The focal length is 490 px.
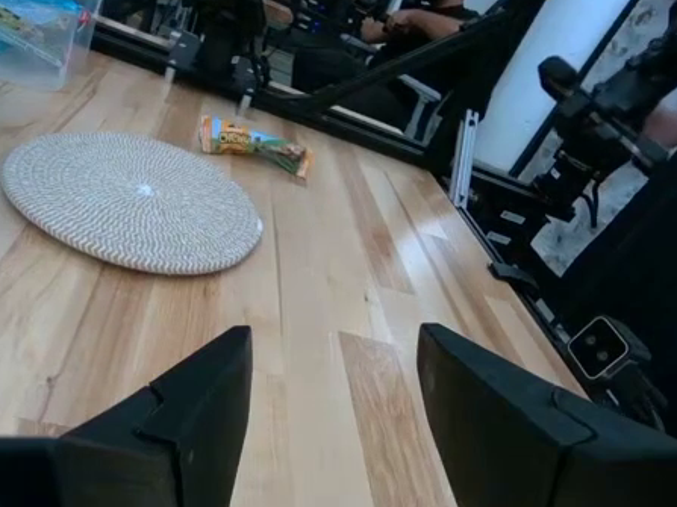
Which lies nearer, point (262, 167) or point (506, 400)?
point (506, 400)

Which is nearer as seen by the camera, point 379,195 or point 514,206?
point 379,195

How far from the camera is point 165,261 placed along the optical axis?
1.042 feet

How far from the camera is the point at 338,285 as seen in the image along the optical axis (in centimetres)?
40.2

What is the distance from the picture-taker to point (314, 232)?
461 mm

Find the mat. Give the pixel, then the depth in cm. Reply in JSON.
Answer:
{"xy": [134, 199], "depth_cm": 36.2}

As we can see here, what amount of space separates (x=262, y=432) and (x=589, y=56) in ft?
11.288

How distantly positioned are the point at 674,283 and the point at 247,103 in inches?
83.77

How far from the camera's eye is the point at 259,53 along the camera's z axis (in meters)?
0.678

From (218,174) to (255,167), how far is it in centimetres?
7.6

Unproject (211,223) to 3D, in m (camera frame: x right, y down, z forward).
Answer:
(-0.101, -0.024, 0.382)

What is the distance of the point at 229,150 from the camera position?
0.520 metres

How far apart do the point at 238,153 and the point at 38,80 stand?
21.4 cm

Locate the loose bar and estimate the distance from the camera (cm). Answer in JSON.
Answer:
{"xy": [247, 141], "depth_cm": 52.1}

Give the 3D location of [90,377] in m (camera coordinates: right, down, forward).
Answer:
(-0.123, 0.062, 0.231)

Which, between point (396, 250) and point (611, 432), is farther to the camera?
point (396, 250)

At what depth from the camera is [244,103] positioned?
664 mm

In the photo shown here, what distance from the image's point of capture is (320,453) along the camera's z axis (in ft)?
0.845

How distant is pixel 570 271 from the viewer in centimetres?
264.8
